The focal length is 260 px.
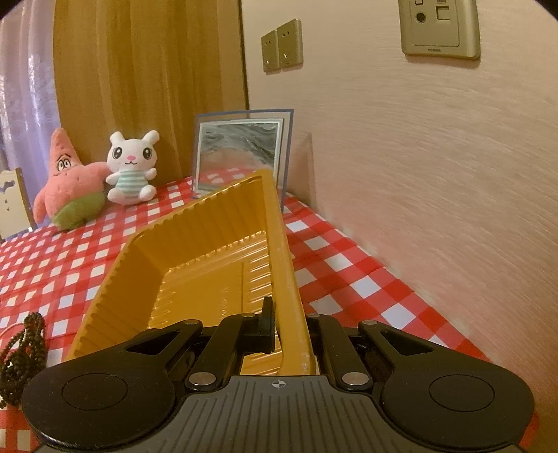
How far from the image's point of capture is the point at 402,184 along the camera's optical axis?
0.252 meters

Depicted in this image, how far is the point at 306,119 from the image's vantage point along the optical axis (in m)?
0.398

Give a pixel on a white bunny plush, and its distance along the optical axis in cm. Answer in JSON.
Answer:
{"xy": [130, 167], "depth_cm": 49.8}

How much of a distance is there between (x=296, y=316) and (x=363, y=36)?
0.301 m

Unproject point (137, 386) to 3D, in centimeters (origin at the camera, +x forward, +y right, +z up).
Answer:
(4.8, -3.4, -3.5)

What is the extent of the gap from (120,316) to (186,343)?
179 mm

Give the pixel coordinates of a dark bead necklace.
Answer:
(24,348)

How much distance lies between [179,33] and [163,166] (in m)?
0.357

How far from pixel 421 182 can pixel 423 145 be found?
1.46 inches

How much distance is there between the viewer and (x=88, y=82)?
0.415m

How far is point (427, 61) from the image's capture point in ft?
0.535

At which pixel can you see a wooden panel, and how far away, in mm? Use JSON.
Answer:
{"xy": [146, 69], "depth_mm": 471}

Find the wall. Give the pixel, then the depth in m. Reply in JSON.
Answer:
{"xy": [419, 174], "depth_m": 0.227}

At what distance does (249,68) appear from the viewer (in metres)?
0.547

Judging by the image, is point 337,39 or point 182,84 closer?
point 337,39

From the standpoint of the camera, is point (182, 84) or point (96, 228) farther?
point (182, 84)

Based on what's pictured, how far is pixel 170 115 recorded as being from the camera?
55.8 centimetres

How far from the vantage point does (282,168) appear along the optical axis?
15.44 inches

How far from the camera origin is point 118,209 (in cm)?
53.2

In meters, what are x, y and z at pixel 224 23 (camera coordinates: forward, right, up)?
(0.483, -0.138, 0.554)

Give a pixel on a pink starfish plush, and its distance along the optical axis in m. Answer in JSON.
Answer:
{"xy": [66, 185], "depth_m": 0.419}

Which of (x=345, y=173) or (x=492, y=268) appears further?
(x=345, y=173)
